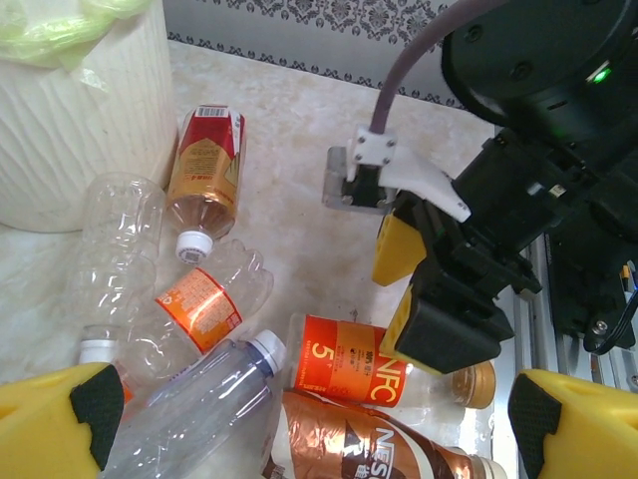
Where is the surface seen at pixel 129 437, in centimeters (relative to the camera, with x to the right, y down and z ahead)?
(-12.7, 13.5, 27.0)

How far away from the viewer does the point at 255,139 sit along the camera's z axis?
0.500 meters

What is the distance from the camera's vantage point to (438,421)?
1.008 ft

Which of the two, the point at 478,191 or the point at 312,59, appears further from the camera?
the point at 312,59

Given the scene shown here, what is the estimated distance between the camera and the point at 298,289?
0.371 m

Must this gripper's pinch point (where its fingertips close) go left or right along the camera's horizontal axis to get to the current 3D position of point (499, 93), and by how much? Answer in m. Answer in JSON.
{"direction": "right", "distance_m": 0.067}

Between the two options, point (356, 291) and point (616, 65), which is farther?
point (356, 291)

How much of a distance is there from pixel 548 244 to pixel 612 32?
0.353 m

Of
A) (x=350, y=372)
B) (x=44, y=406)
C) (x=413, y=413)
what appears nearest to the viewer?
(x=44, y=406)

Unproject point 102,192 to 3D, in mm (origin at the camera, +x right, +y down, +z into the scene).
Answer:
(-178, -43, 330)

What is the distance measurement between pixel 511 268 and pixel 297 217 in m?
0.256

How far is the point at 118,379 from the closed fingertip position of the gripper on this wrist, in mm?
48

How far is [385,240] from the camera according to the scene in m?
0.294

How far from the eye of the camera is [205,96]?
1.801 feet

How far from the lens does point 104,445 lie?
8.8cm

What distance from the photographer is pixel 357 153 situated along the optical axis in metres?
0.190

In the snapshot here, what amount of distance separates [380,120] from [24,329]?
332mm

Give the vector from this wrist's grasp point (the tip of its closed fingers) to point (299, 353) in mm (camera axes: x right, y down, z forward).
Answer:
(-10, 42, 177)

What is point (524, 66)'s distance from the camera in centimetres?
13.5

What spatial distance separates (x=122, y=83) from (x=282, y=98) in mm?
288

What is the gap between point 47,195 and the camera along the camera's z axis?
0.341 m

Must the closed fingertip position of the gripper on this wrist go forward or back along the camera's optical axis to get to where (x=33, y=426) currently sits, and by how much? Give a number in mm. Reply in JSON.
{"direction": "back", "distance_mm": 28}

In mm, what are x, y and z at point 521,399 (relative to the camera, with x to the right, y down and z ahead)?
(49, 36, 90)

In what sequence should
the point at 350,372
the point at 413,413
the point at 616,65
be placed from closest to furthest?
the point at 616,65
the point at 350,372
the point at 413,413

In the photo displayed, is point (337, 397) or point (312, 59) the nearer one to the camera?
point (337, 397)

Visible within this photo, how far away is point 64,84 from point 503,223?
0.302m

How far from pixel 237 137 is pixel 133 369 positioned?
246mm
